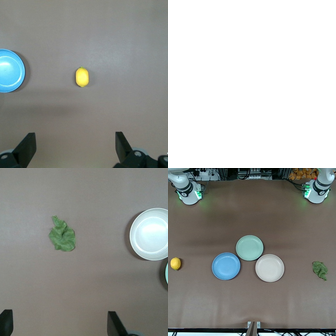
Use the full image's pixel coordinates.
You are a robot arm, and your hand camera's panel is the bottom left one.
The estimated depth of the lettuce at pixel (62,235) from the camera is 62.9 centimetres.
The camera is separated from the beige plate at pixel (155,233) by 61.9 centimetres.
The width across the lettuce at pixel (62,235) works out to 9.9 centimetres.
